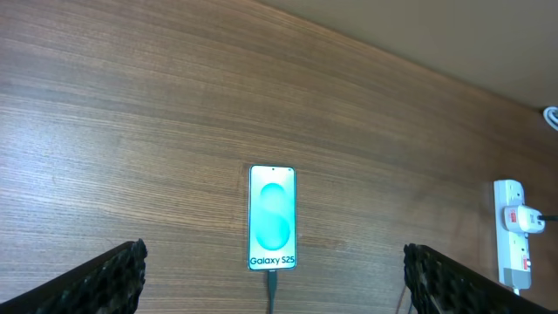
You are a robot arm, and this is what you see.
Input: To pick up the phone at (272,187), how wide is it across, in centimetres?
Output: 6.9
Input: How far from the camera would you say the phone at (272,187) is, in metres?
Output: 0.414
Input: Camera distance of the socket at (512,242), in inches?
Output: 21.0
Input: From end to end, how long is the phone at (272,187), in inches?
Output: 5.7
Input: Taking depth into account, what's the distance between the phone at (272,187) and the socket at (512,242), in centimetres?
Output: 48.6
